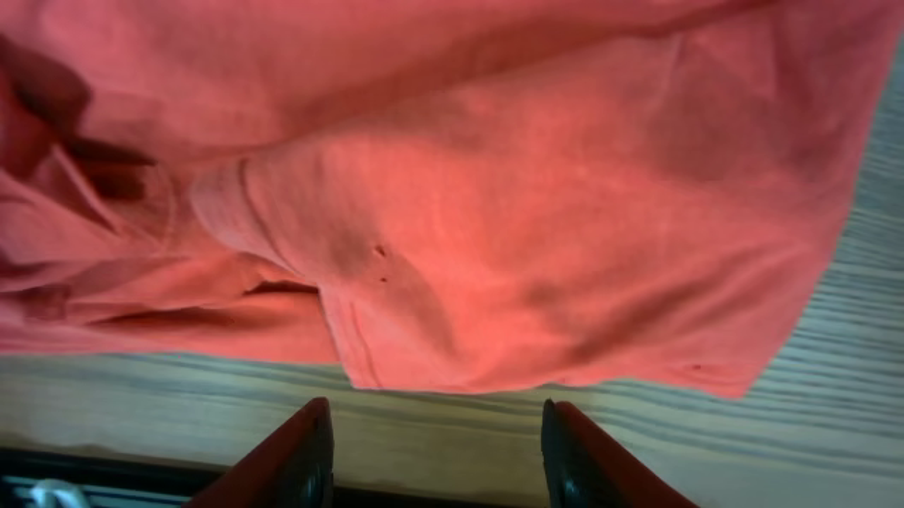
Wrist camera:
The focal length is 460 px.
The red cloth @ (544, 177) lies ahead of the gripper tips, along the gripper axis, by 2.9 inches.
In the gripper frame, the vertical correction needed to align with the red cloth is 1.2 inches up.
Relative to the end effector, the red cloth falls on the right.
